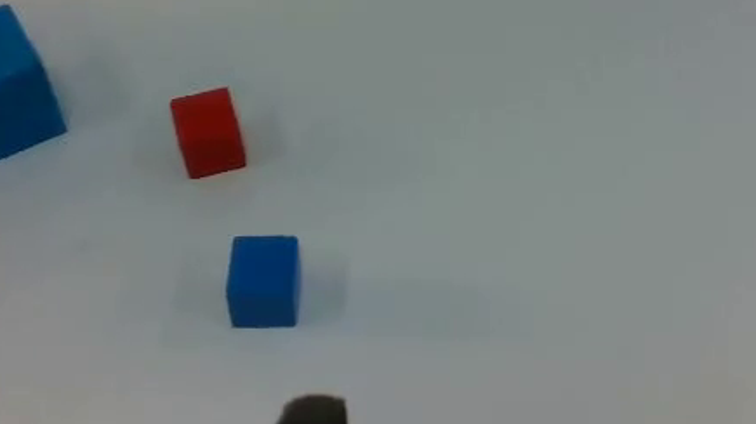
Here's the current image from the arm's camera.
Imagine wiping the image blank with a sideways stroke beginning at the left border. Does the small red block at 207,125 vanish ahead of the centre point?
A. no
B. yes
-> B. yes
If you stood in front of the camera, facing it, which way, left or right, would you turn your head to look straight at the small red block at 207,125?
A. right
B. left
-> A. right
